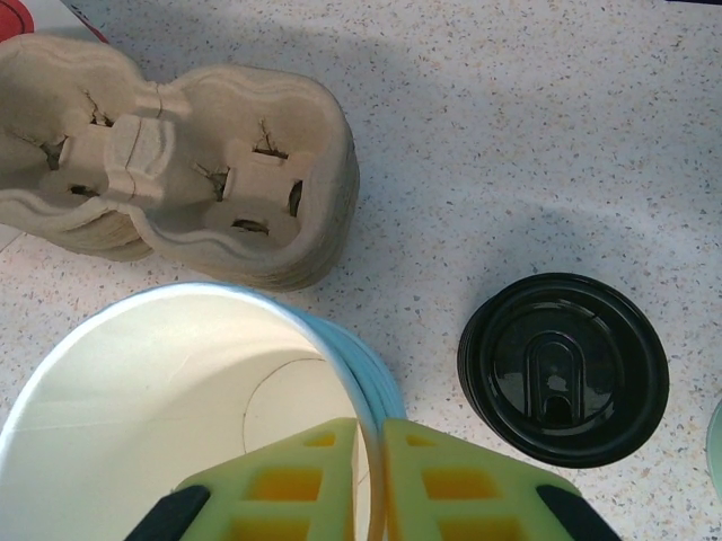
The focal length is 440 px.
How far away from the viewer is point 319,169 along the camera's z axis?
211 millimetres

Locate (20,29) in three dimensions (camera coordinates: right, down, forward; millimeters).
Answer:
(-192, -138, 246)

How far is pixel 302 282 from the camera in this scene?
0.800ft

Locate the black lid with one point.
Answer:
(563, 384)

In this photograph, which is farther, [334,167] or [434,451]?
[334,167]

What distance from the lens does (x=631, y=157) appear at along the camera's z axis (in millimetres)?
292

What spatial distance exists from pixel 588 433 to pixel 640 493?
79 millimetres

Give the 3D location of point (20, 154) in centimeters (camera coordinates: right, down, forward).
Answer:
(-20.2, -7.1, 25.8)

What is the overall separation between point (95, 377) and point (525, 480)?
10.4 cm

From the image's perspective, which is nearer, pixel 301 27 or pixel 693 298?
pixel 693 298

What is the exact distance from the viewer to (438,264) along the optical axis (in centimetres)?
29.4

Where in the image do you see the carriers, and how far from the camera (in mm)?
(170, 182), 230 mm

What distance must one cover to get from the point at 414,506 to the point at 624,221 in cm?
28.5

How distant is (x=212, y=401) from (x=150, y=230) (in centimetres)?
10.1

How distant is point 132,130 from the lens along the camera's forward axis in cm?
22.4

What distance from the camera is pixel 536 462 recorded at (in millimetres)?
252

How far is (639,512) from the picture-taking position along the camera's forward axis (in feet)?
0.80

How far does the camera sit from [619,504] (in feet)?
0.81

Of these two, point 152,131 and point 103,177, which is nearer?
point 152,131
